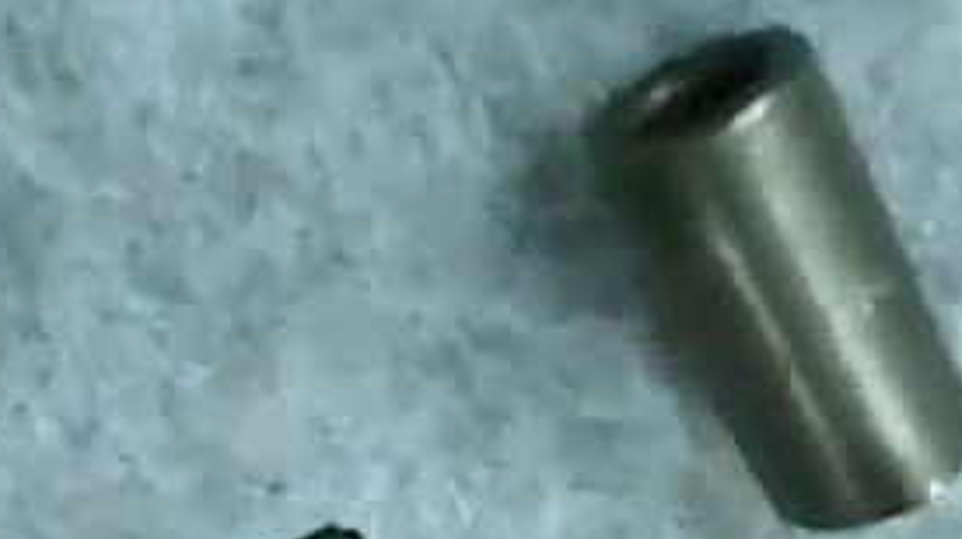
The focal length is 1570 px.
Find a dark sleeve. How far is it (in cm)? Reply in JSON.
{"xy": [788, 281], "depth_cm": 11.2}
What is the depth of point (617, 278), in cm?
12.5
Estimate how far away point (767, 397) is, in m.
0.12
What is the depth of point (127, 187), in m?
0.12
